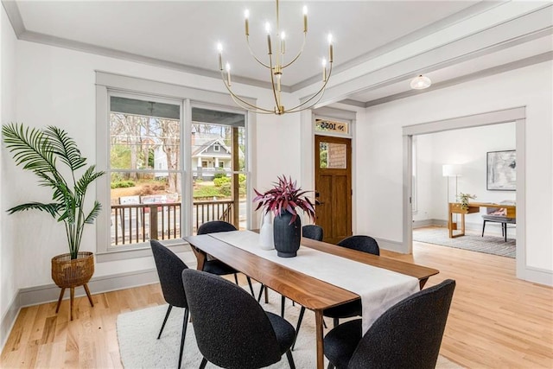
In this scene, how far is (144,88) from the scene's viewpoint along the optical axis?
3.61 metres

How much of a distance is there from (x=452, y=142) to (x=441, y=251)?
3580mm

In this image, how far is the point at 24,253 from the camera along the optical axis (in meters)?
2.96

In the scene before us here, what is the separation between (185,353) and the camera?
84.0 inches

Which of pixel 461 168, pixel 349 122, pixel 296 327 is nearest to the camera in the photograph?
pixel 296 327

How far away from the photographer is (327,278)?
1.58m

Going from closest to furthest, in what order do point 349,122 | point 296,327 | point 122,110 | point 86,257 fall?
point 296,327, point 86,257, point 122,110, point 349,122

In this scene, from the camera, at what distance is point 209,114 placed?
4199mm

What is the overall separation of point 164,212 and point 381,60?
3270mm

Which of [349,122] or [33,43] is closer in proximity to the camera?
[33,43]

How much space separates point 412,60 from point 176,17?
2370 millimetres

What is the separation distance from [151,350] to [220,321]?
1.27m

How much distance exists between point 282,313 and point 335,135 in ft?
12.2

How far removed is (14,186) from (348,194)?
4.82 m

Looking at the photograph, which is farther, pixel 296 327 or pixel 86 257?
pixel 86 257

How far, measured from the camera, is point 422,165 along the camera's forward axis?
26.1ft

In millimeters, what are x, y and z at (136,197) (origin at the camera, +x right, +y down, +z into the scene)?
(-1765, 164, 3709)

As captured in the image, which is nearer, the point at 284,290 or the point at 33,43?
the point at 284,290

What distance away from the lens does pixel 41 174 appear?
281 centimetres

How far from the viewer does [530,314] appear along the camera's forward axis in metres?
2.77

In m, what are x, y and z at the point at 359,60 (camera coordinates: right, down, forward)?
(1.00, -1.50, 3.57)

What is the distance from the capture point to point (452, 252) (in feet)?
17.0

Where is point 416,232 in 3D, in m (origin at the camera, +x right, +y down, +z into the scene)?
(3.38, 1.16, 7.05)
